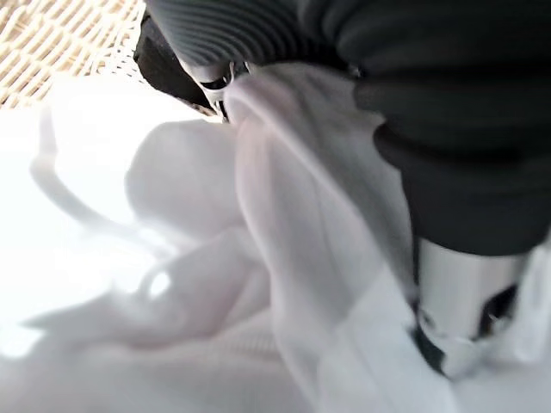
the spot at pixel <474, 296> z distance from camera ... 7 cm
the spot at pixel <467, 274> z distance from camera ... 7 cm
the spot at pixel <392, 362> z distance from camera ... 9 cm
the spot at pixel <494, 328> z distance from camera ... 7 cm
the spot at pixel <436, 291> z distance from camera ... 7 cm
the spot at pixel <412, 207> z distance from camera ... 7 cm
